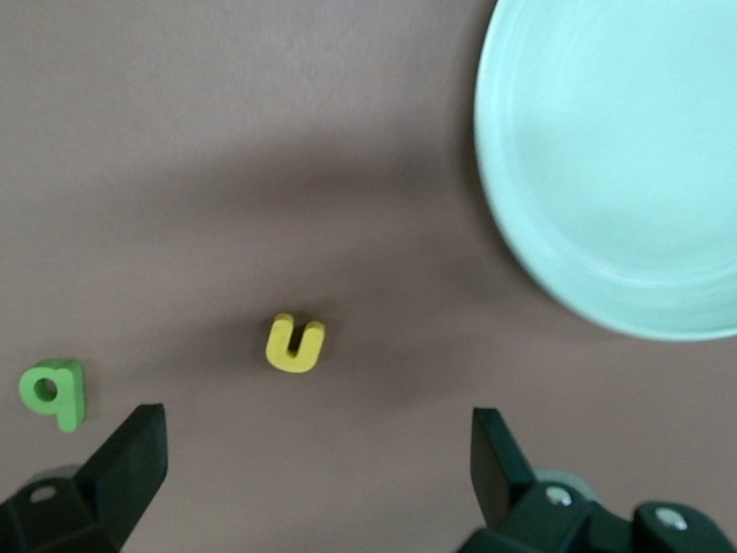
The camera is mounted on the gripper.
If the end effector travels 10 centimetres straight along where it's pointed, does it stop short of the blue plate seen at x=631, y=101? Return a boolean. -> false
can u tell if the blue plate seen at x=631, y=101 is left or right of gripper -> right
In the wrist cam view, is the blue plate seen at x=631, y=101 up or down from where the gripper points, and by how much? -> up 10.8 centimetres
